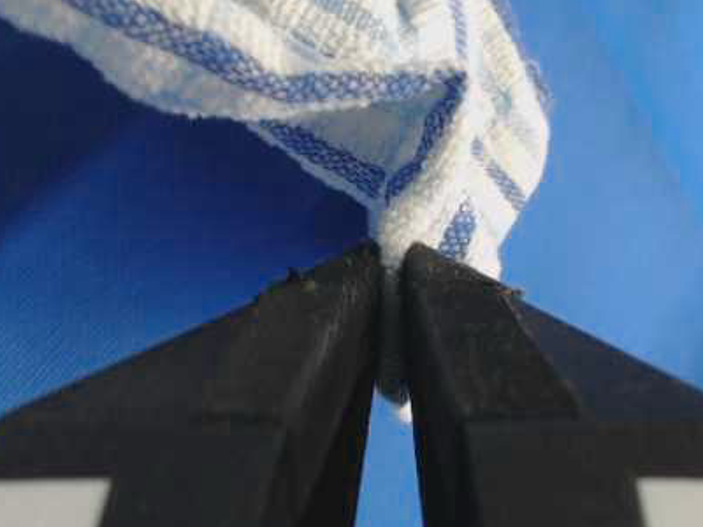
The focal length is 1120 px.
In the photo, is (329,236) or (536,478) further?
(329,236)

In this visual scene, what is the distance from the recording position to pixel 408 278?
0.14 meters

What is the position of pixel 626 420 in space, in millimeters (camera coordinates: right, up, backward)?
(22, -13, -89)

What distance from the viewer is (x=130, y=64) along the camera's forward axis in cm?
14.8

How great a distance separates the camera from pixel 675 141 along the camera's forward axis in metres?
0.31

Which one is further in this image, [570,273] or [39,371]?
[570,273]

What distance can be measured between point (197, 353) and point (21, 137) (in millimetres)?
80

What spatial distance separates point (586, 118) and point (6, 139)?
159 mm

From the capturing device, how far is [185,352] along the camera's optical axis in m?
0.11

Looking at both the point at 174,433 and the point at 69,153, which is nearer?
the point at 174,433

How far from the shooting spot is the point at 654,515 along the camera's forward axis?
0.238ft

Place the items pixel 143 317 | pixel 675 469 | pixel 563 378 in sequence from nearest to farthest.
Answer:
pixel 675 469, pixel 563 378, pixel 143 317

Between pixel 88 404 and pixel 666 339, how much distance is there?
239 millimetres

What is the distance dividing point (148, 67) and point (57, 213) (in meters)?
0.04

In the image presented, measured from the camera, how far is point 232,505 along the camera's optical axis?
0.246ft

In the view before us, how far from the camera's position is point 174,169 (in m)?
0.19

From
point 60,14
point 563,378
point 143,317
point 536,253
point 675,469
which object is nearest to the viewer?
point 675,469

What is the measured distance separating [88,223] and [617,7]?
0.17 metres

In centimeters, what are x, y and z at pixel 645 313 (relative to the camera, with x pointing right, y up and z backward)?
(7.9, -1.4, -30.0)

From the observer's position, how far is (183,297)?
19.3cm

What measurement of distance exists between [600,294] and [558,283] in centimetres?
1.9

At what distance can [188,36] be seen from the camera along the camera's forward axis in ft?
0.48

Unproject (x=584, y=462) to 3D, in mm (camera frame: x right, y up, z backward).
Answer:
(17, -14, -81)
